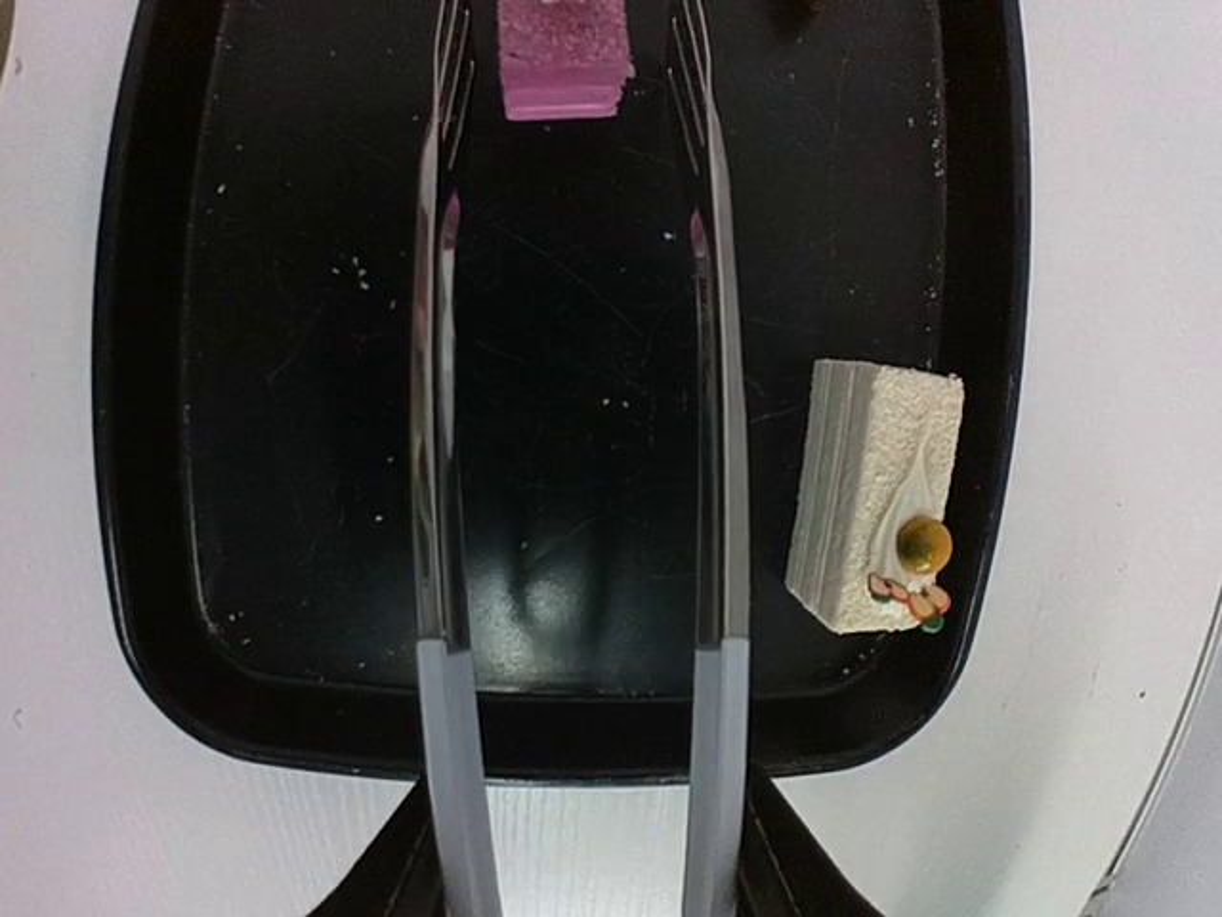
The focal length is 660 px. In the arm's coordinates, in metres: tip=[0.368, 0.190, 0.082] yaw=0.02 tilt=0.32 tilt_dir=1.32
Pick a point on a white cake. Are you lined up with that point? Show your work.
White cake: pixel (875, 503)
Where the gripper would land: (565, 605)
Gap right in the image: about 0.071 m
Gap up in the image: about 0.033 m
Image right, in the arm's axes = (cos(yaw), sin(yaw)) = (cos(0.02), sin(0.02)) = (1.000, 0.020)
Image up, in the arm's axes = (-sin(yaw), cos(yaw)) = (-0.020, 1.000)
Move = gap right * image right + gap up * image up = 0.071 * (1.000, 0.020) + 0.033 * (-0.020, 1.000) = (0.070, 0.034) m
Target = tip + move = (0.368, 0.190) + (0.070, 0.034) = (0.438, 0.224) m
Length of the move = sqrt(0.070^2 + 0.034^2) = 0.078 m
Lined up (within 0.02 m)? 0.078 >= 0.02, so no
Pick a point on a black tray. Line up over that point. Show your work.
Black tray: pixel (289, 383)
Where the gripper would land: (565, 605)
Gap right in the image: about -0.071 m
Gap up in the image: about 0.062 m
Image right, in the arm's axes = (cos(yaw), sin(yaw)) = (cos(0.02), sin(0.02)) = (1.000, 0.020)
Image up, in the arm's axes = (-sin(yaw), cos(yaw)) = (-0.020, 1.000)
Move = gap right * image right + gap up * image up = -0.071 * (1.000, 0.020) + 0.062 * (-0.020, 1.000) = (-0.072, 0.061) m
Target = tip + move = (0.368, 0.190) + (-0.072, 0.061) = (0.296, 0.251) m
Length of the move = sqrt((-0.072)^2 + 0.061^2) = 0.094 m
Lined up before moving (within 0.02 m)? 0.094 >= 0.02, so no
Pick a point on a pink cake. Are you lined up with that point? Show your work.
Pink cake: pixel (564, 54)
Where the gripper would land: (565, 605)
Gap right in the image: about 0.000 m
Gap up in the image: about 0.131 m
Image right, in the arm's axes = (cos(yaw), sin(yaw)) = (cos(0.02), sin(0.02)) = (1.000, 0.020)
Image up, in the arm's axes = (-sin(yaw), cos(yaw)) = (-0.020, 1.000)
Move = gap right * image right + gap up * image up = 0.000 * (1.000, 0.020) + 0.131 * (-0.020, 1.000) = (-0.003, 0.131) m
Target = tip + move = (0.368, 0.190) + (-0.003, 0.131) = (0.365, 0.321) m
Length of the move = sqrt((-0.003)^2 + 0.131^2) = 0.131 m
Lined up (within 0.02 m)? 0.131 >= 0.02, so no
